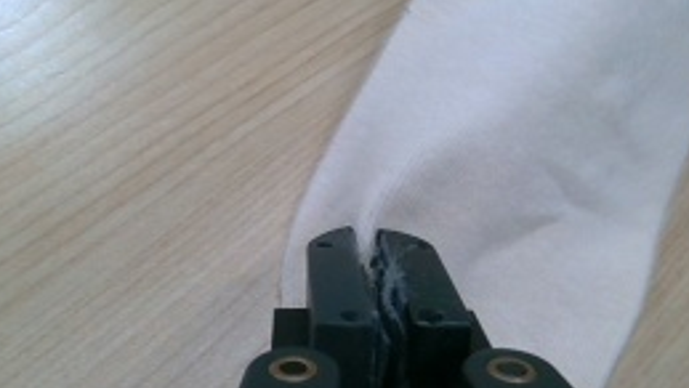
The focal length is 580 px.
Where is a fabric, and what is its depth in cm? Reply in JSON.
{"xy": [520, 152], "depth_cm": 11.6}
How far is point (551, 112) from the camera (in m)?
0.125
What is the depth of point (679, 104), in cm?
14.2
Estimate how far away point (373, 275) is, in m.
0.097
